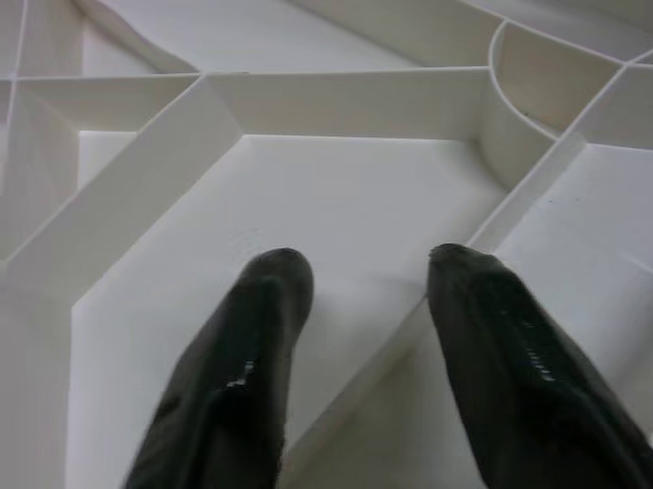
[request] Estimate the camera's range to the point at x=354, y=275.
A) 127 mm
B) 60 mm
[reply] A
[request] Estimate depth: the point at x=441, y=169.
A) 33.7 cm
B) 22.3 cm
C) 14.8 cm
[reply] C
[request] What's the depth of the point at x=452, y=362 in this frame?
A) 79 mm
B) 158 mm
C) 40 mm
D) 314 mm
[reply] A
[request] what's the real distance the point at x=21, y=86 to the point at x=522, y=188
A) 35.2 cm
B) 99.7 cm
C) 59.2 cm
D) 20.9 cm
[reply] D
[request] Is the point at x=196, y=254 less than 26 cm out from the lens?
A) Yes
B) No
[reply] A
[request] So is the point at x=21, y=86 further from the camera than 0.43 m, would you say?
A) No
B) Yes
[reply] A
